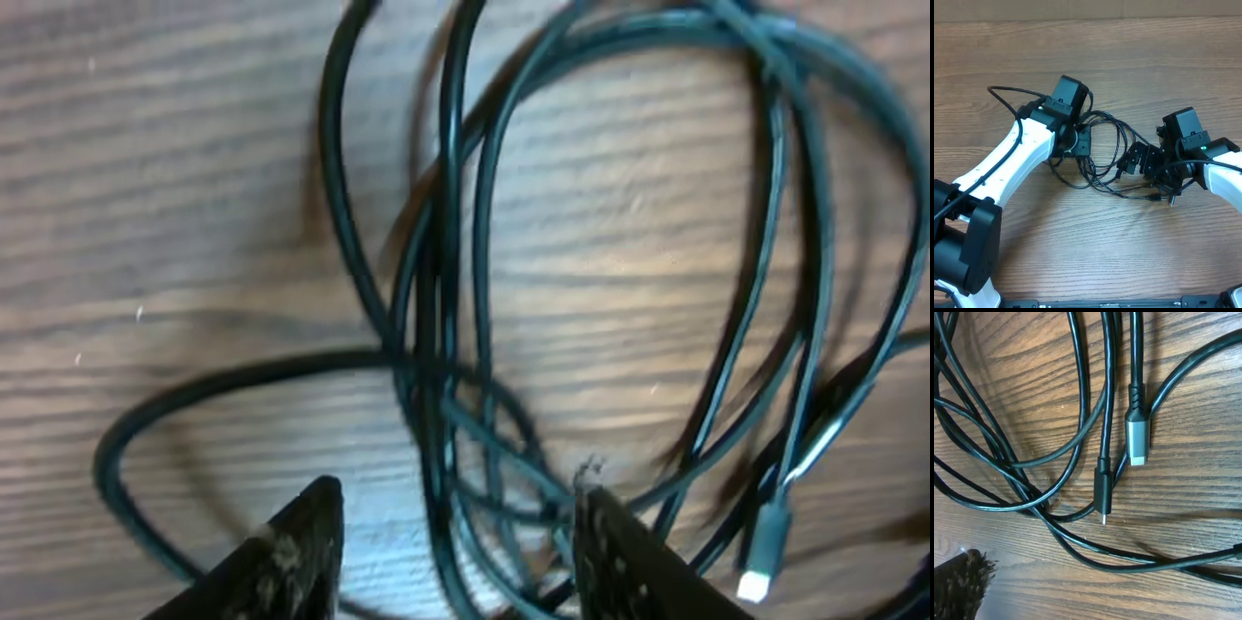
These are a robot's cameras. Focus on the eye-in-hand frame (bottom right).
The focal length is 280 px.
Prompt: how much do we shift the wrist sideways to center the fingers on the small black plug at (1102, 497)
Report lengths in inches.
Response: left: 0.5

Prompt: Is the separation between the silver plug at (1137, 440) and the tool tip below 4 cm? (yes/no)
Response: No

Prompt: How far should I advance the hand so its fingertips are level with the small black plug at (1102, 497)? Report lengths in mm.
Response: 53

